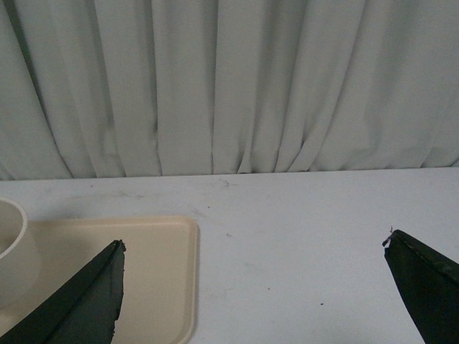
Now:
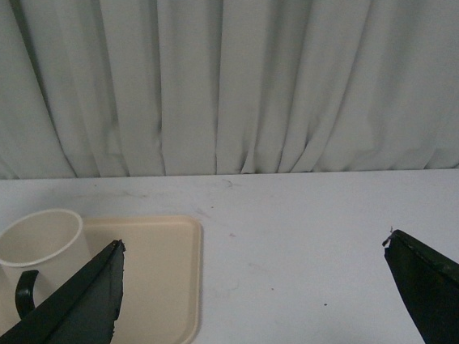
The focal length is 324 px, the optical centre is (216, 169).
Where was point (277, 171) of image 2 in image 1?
[274, 170]
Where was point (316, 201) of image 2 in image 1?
[313, 201]
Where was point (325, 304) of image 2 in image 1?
[322, 304]
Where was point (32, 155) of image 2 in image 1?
[28, 156]
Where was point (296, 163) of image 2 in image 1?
[293, 162]
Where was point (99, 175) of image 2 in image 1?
[95, 175]
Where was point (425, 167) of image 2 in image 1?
[422, 165]
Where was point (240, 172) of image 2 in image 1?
[237, 171]
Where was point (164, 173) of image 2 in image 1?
[160, 173]
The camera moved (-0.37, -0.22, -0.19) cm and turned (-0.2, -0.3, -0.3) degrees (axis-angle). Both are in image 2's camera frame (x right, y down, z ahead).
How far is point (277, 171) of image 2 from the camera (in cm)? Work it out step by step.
Same point in image 1: (274, 170)
Lens distortion: small
Corrected for the turn = (274, 170) rotated by (0.2, 0.3, 0.3) degrees = (276, 169)
Shift in y = 169 - 171 = -2 px, too small to triangulate
Estimated depth ~ 64.1 cm
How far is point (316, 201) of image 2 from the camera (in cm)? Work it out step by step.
Same point in image 1: (313, 201)
Lens distortion: small
Corrected for the turn = (313, 201) rotated by (0.2, 0.3, 0.3) degrees = (315, 200)
Shift in x = 315 - 316 = -1 px, too small to triangulate
Estimated depth ~ 56.0 cm
